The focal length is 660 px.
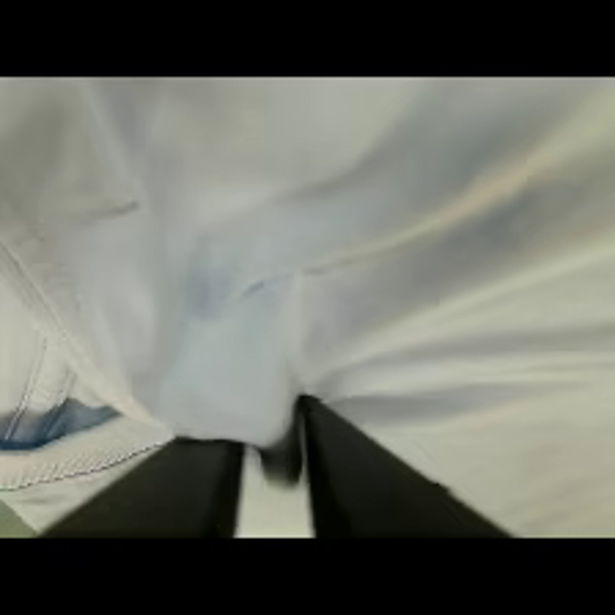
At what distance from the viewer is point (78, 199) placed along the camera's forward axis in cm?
15.7

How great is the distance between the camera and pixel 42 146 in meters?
0.146

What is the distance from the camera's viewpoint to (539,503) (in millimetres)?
288

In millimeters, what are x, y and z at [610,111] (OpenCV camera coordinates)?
(76, -49, 155)

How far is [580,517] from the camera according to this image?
0.987ft

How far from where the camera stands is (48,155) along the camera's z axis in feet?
0.486

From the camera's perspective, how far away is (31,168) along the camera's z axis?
15.0 centimetres

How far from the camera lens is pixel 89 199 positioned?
158mm

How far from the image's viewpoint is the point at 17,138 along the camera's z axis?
0.473ft

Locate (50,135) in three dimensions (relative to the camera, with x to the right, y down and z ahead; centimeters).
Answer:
(-5.2, -4.0, 14.5)

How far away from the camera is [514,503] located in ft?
0.936
